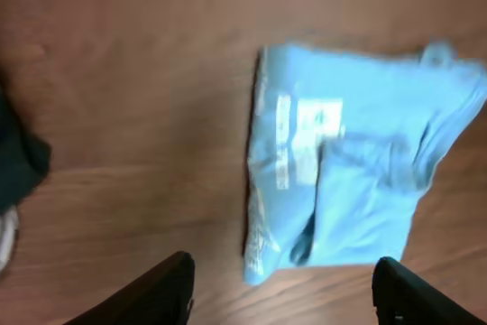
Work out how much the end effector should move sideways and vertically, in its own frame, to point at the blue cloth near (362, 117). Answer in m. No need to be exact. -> Right 0.08 metres, down 0.02 metres.
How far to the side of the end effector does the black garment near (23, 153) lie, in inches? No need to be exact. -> Left 9 inches.
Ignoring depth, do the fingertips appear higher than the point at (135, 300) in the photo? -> Yes.
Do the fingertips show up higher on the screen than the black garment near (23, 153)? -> No.
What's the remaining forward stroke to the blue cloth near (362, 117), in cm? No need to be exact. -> 23 centimetres.
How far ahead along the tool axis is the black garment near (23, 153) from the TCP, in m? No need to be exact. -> 0.17 metres.
